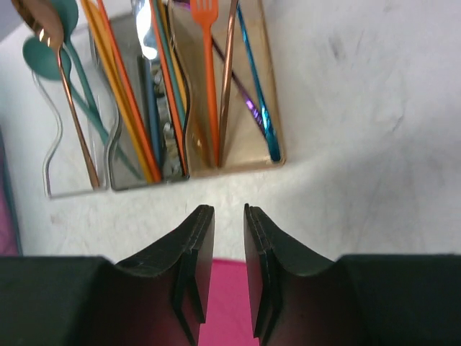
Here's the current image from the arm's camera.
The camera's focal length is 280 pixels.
The fork at (204, 10) is how far from the camera? I need it in centimeters.
23.4 centimetres
I want to know the distance between the gripper fingertips and the organizer at (245, 153). I need it in centimeters.
14.6 centimetres
What's the distance from my viewpoint to the teal spoon at (39, 55)? I need it in centimeters.
28.0 centimetres
